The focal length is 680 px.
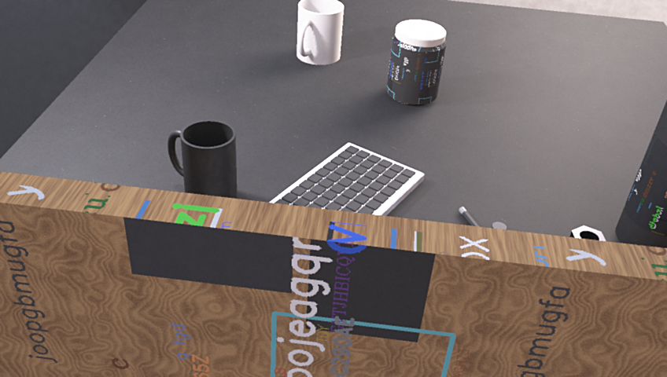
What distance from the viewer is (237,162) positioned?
0.979 m

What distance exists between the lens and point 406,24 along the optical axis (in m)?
1.124

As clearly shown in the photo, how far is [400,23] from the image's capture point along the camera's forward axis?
112.5 cm

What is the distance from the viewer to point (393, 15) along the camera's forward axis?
148.1 cm

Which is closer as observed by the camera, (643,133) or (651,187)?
(651,187)

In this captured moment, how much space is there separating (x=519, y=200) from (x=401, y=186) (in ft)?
0.554

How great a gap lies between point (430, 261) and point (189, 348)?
121 mm

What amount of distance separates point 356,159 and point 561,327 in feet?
2.330

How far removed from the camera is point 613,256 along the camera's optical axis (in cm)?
26.6

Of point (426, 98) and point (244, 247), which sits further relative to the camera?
point (426, 98)

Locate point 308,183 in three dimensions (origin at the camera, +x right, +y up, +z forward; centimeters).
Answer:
(-3.4, 0.7, 92.1)

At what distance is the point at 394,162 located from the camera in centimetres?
98.1

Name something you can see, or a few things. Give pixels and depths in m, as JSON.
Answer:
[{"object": "jar", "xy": [416, 62], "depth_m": 1.100}, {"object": "mug", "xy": [206, 162], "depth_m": 0.827}]

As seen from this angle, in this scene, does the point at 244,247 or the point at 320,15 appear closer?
the point at 244,247

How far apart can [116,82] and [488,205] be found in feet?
2.148

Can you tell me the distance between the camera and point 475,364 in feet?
0.966

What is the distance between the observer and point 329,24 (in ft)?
3.988

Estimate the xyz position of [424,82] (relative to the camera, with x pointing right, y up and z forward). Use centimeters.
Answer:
(15.1, 17.5, 112.3)
